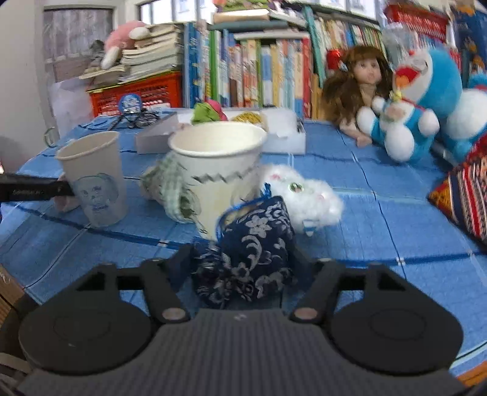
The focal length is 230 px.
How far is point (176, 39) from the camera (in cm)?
50.0
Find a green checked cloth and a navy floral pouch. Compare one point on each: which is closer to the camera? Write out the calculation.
Green checked cloth: pixel (161, 183), depth: about 21.1 cm
Navy floral pouch: pixel (247, 264), depth: about 11.9 cm
Comparison: 11.9 < 21.1
Closer to the camera: navy floral pouch
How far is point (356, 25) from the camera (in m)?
0.44
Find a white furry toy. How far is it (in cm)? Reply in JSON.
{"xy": [313, 206], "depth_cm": 17.8}
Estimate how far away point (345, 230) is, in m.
0.20
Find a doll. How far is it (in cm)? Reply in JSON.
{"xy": [364, 76], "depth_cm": 39.3}
